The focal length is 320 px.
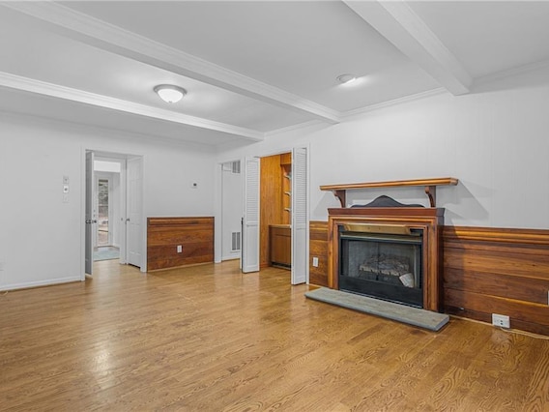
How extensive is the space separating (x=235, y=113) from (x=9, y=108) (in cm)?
303

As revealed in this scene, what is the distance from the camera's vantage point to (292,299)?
13.6ft

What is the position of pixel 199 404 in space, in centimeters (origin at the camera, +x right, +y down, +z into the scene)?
(-44, 117, 189)

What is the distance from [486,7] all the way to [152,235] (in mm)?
5512

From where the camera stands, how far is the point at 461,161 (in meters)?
3.52

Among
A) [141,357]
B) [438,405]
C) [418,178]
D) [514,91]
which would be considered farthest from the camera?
[418,178]

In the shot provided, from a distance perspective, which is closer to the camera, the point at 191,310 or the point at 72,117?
the point at 191,310

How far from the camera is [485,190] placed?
3364 mm

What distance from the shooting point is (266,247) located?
21.3 feet

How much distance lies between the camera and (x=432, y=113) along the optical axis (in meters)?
3.75

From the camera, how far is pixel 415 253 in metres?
3.70

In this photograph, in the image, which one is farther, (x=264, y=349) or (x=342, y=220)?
(x=342, y=220)

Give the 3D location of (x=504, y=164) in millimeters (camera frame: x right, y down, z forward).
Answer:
(2242, -402, 3255)

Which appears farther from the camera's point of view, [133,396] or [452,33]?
[452,33]

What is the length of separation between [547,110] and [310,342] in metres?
2.99

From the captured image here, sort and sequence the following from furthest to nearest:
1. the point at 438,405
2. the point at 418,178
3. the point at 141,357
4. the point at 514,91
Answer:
the point at 418,178 > the point at 514,91 > the point at 141,357 > the point at 438,405

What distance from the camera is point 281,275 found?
18.5 feet

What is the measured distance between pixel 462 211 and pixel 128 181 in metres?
5.72

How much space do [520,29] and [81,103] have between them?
14.0ft

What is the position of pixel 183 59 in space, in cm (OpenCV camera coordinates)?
(-80, -127, 279)

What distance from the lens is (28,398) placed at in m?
1.90

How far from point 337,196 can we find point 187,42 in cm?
271

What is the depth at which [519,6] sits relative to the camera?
223 centimetres
